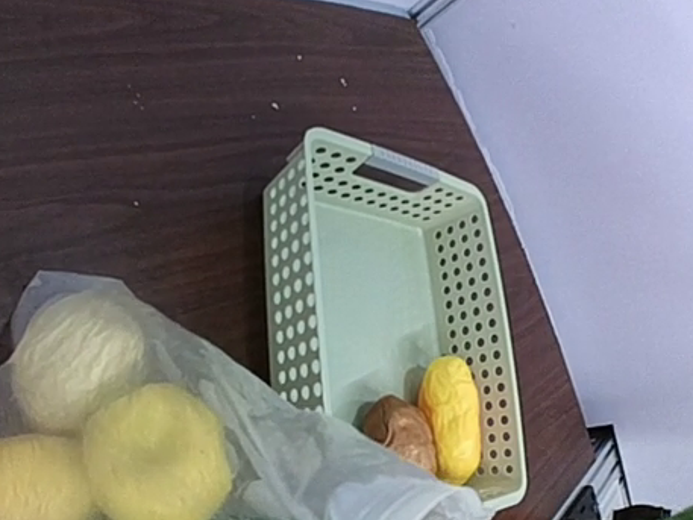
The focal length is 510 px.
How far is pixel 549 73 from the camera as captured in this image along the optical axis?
0.652 meters

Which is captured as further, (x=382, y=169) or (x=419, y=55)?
(x=419, y=55)

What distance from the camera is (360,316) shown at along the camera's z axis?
44.9 centimetres

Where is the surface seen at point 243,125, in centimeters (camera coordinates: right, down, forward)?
(-9.1, -12.2, 44.1)

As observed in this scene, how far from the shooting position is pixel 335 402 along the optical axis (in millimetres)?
401

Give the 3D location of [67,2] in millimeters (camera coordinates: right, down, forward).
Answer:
(-242, -233, 366)

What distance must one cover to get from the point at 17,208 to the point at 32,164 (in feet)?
0.118

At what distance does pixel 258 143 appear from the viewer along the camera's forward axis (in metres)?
0.446

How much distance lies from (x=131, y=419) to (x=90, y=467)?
3.1cm

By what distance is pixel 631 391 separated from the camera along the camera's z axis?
63.9 centimetres

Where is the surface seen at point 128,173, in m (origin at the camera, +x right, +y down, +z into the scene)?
(-0.163, -0.067, 0.357)

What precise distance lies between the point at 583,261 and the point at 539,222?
0.086m

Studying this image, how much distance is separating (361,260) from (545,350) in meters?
0.323

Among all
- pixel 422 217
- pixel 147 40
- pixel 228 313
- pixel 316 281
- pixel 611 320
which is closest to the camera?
pixel 316 281

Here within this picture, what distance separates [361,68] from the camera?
0.584m

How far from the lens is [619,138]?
0.601 meters

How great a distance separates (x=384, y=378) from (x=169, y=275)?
0.208m

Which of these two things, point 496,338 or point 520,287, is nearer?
point 496,338

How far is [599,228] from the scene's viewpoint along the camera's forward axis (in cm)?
64.1

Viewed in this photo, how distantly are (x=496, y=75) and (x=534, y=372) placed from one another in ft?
1.411

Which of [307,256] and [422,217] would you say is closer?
[307,256]

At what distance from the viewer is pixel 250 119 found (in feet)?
1.475

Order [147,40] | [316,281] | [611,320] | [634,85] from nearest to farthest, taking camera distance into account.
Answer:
1. [316,281]
2. [147,40]
3. [634,85]
4. [611,320]
